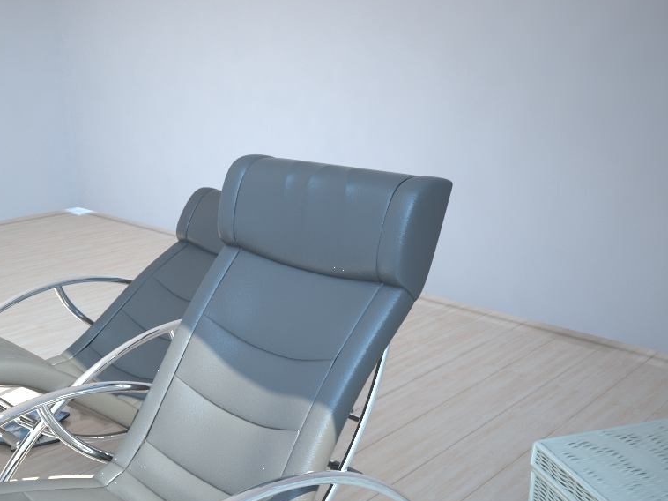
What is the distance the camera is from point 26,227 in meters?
7.06

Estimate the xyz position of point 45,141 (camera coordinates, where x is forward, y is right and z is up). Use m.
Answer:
(7.35, -2.73, 1.03)

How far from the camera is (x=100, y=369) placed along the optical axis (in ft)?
8.10

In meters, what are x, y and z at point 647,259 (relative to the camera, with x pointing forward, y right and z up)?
(4.02, 1.60, -0.05)

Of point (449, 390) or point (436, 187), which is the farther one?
point (449, 390)

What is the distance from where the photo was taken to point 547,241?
438cm

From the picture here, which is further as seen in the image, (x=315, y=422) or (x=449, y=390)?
(x=449, y=390)

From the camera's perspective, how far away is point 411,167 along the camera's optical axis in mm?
4902

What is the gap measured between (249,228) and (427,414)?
152cm

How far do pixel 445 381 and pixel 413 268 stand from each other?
6.29 feet

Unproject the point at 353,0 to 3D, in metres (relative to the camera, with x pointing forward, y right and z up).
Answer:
(4.96, 0.12, 1.57)

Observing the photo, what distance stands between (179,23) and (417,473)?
437cm

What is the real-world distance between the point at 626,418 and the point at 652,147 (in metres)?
1.36

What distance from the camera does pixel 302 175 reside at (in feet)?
7.36

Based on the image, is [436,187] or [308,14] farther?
[308,14]

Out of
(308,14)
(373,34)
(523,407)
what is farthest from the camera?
(308,14)

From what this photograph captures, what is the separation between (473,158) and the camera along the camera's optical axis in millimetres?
4593

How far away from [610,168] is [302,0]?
7.74 feet

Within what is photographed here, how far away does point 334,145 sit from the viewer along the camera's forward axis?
209 inches

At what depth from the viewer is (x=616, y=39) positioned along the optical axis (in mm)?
3925

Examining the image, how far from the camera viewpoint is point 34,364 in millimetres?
2351

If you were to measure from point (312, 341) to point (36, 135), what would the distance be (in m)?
6.01

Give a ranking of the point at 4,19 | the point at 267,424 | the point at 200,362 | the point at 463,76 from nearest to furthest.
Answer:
1. the point at 267,424
2. the point at 200,362
3. the point at 463,76
4. the point at 4,19
